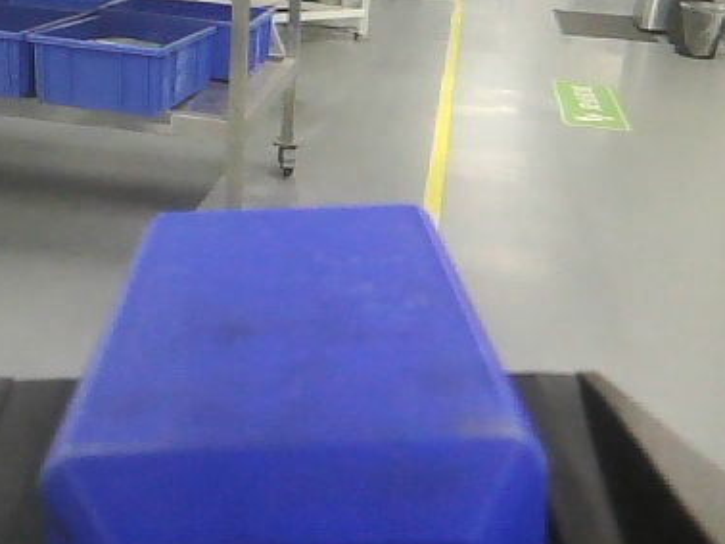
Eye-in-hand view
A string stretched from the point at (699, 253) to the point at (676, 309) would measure 35.7cm.
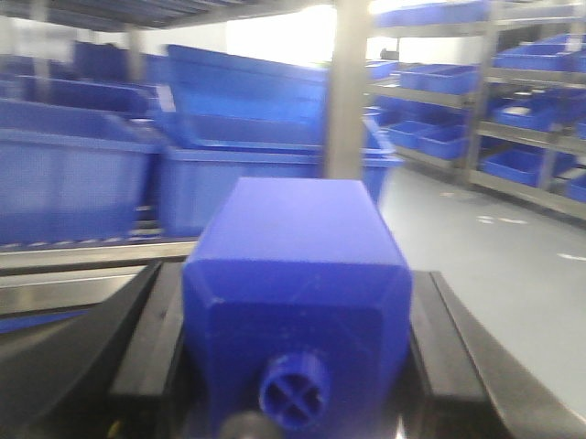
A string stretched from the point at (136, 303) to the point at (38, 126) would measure 88.4cm.
